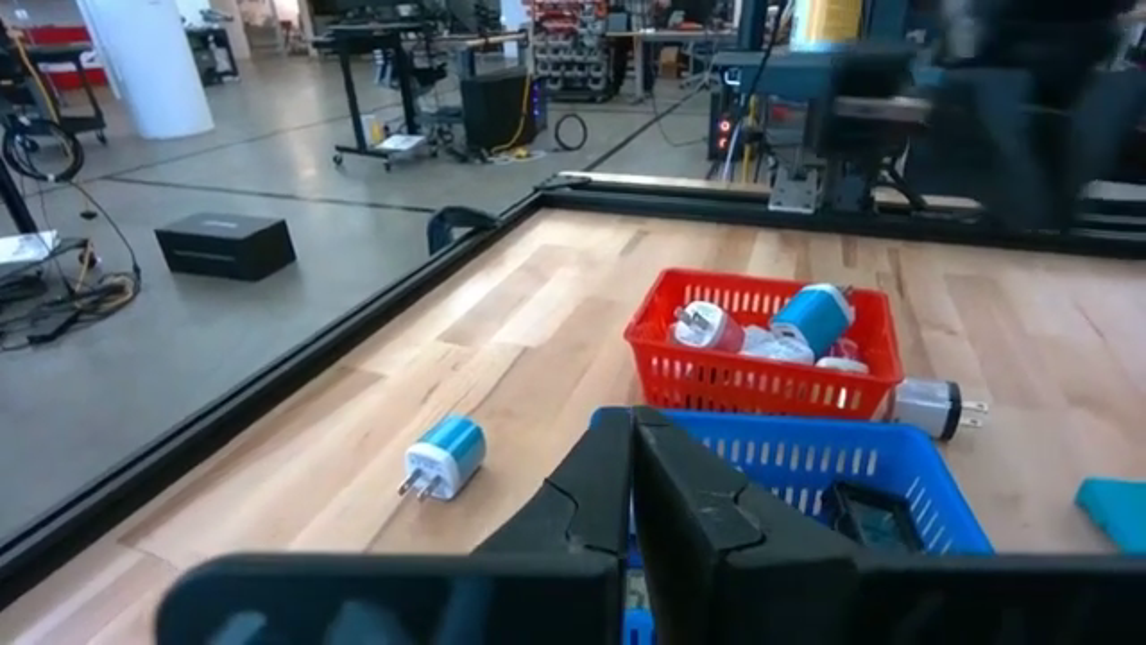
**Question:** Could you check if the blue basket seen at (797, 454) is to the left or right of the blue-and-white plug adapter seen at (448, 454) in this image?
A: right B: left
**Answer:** A: right

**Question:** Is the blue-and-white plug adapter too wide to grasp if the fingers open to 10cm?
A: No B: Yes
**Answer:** A: No

